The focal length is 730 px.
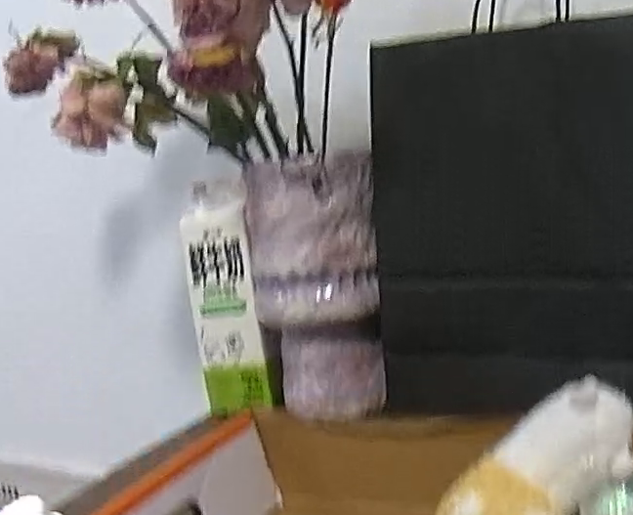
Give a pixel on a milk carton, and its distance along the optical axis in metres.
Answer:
[227,308], 0.718 metres

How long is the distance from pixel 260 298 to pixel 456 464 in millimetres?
289

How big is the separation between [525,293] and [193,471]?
27.9 centimetres

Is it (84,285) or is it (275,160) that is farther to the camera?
(84,285)

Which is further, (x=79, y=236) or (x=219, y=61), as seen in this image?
(x=79, y=236)

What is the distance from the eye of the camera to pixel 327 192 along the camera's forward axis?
621 mm

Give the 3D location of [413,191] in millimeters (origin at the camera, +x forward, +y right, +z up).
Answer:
(578, 76, 53)

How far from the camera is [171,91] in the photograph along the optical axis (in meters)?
0.70

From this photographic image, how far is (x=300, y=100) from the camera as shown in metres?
0.60

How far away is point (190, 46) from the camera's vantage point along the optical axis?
1.802 feet

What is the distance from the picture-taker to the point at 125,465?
0.63 meters

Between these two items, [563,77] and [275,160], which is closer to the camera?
[563,77]

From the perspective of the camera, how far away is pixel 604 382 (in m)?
0.51

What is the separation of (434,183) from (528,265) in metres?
0.10

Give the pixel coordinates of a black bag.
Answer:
(534, 210)

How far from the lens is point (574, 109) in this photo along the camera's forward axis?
0.50 m

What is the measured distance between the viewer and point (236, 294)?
2.342 ft

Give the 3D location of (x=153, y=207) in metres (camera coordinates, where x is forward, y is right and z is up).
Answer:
(0.891, -0.203, 0.067)

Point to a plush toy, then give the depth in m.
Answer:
[549, 474], 0.326 m

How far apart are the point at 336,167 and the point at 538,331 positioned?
220mm

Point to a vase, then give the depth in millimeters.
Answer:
(315, 288), 630 millimeters
